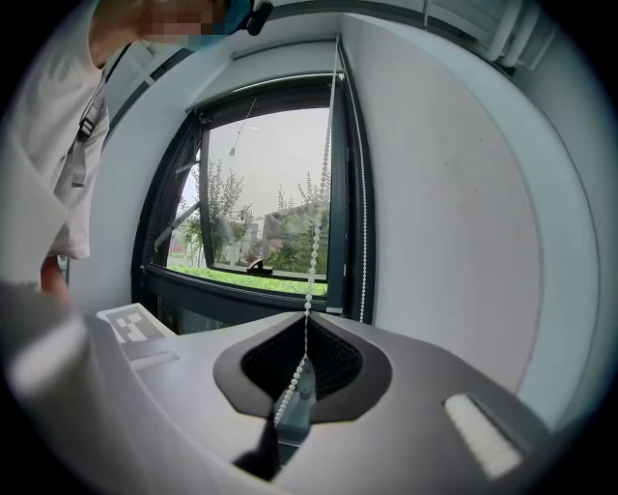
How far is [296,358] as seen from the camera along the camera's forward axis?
0.288 feet

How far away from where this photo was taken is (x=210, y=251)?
691mm

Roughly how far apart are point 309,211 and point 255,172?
11.66 inches

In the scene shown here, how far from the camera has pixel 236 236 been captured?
2.148 ft

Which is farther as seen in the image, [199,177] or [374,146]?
[199,177]

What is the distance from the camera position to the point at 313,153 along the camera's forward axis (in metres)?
0.531

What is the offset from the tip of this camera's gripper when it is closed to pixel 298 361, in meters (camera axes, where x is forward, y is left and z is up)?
(-0.017, 0.001, -0.030)

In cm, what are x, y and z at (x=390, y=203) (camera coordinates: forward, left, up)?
(19.8, -11.9, 6.3)

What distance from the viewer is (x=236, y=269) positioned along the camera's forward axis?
0.688 meters

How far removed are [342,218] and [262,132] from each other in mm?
570

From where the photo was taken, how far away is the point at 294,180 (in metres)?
0.566

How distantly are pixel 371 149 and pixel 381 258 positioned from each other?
236mm

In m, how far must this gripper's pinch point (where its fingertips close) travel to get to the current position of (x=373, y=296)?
0.174

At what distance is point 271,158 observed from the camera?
555 mm

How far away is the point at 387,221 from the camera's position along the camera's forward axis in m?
0.209

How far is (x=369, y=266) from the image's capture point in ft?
0.804

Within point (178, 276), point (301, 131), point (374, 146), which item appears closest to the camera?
point (374, 146)

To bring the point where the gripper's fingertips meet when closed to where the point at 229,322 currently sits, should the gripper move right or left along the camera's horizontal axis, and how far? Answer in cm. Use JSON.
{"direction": "left", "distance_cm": 18.9}

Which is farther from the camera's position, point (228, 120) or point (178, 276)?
point (228, 120)

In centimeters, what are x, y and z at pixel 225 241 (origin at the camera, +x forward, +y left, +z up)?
(66.8, 42.3, 2.3)

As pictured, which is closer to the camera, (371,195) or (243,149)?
(371,195)

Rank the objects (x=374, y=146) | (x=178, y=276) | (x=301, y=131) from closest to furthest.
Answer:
(x=374, y=146) → (x=178, y=276) → (x=301, y=131)

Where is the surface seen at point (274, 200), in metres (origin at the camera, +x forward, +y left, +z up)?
(0.595, 0.152, 0.192)

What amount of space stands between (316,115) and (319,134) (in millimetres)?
95

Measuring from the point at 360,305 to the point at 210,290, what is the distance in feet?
1.113

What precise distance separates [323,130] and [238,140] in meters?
0.390

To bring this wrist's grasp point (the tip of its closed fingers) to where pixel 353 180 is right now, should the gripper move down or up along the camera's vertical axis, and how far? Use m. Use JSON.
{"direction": "up", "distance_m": 0.196}
